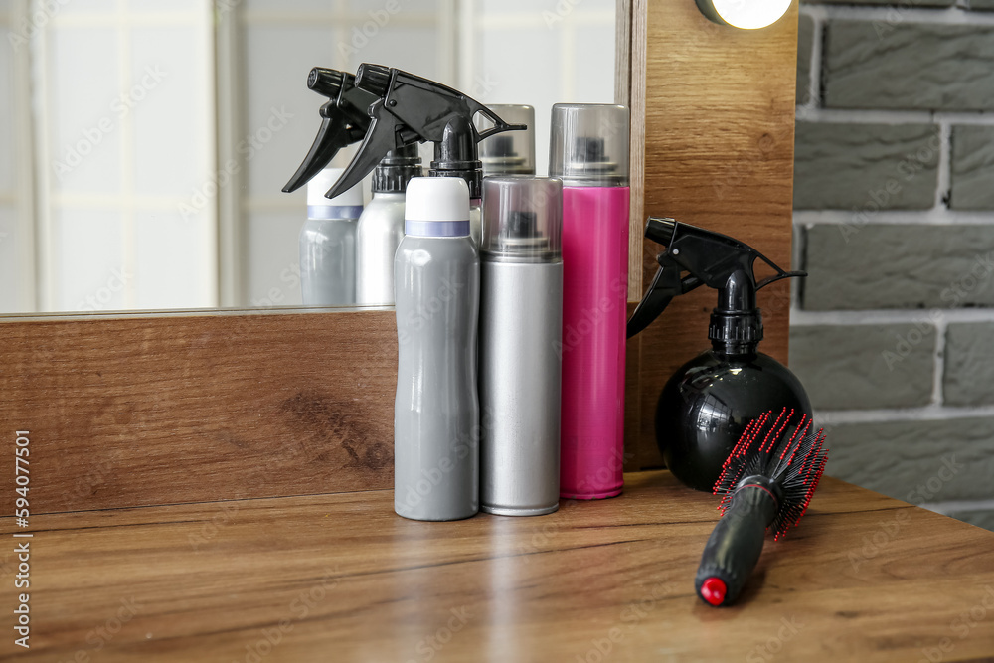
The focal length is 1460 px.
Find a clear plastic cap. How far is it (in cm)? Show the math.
Location: (522, 219)
Edges: (519, 177), (525, 261)
Apparent span = √((525 - 519)² + (261 - 177)²) = 84 px
Real span ≈ 5.0 cm
Depth = focal length · real span / apparent span = 1460 · 5.0 / 84 = 86.9 cm
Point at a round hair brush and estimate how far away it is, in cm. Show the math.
Location: (759, 499)
Edges: (706, 602), (801, 415)
Apparent span = √((801 - 706)² + (602 - 415)²) = 210 px
Real span ≈ 12.3 cm
Depth = focal length · real span / apparent span = 1460 · 12.3 / 210 = 85.5 cm
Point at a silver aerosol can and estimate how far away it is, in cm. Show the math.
Location: (435, 356)
Edges: (435, 517), (438, 177)
Apparent span = √((438 - 435)² + (517 - 177)²) = 340 px
Real span ≈ 19.9 cm
Depth = focal length · real span / apparent span = 1460 · 19.9 / 340 = 85.5 cm
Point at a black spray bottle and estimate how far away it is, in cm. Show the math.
Location: (729, 361)
Edges: (705, 230), (713, 486)
Apparent span = √((713 - 705)² + (486 - 230)²) = 256 px
Real span ≈ 16.1 cm
Depth = focal length · real span / apparent span = 1460 · 16.1 / 256 = 91.8 cm
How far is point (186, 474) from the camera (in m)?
0.901
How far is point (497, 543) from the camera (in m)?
0.835
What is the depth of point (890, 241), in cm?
115.3
